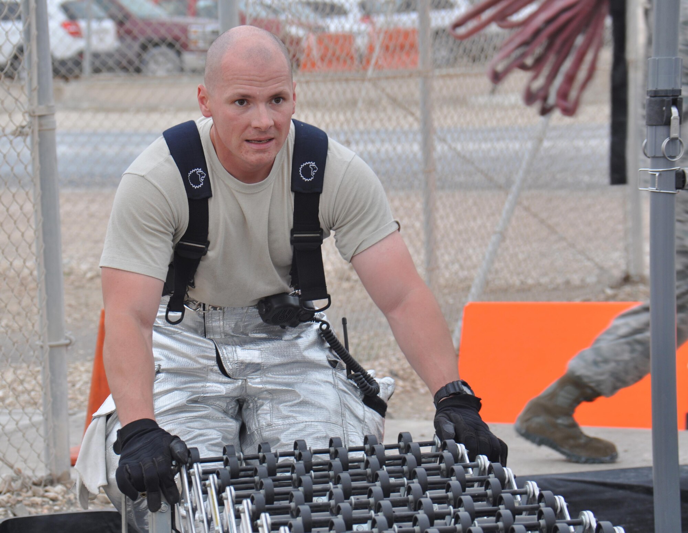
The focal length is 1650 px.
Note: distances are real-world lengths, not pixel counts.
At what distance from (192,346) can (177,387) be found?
0.18 m

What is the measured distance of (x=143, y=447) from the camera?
3.75m

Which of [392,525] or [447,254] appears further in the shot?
[447,254]

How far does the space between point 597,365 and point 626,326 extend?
20 cm

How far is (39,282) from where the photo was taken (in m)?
6.59

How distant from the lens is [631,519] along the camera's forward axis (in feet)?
19.8

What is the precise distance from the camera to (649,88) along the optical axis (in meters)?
4.19

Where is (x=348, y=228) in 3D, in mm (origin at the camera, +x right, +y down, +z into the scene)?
(13, -112, 4906)

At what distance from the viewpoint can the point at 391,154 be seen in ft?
52.5

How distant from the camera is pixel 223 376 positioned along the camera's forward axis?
196 inches

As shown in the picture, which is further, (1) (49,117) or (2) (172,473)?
(1) (49,117)

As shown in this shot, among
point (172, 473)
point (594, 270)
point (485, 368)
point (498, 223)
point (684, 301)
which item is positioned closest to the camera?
point (172, 473)

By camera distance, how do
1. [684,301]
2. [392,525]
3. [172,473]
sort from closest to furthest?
[392,525] → [172,473] → [684,301]

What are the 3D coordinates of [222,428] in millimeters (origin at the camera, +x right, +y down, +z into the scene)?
(-347, 463, 4707)

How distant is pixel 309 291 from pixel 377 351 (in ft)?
17.6

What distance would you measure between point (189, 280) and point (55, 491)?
2.22 metres

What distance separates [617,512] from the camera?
6.09 meters

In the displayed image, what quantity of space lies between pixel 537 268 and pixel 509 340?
4870 millimetres

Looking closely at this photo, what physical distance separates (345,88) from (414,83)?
123 centimetres

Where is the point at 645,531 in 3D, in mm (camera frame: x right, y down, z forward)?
(1091, 956, 5953)

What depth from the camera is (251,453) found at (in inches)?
179

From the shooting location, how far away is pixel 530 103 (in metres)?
11.4

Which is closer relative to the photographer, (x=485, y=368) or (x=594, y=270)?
(x=485, y=368)
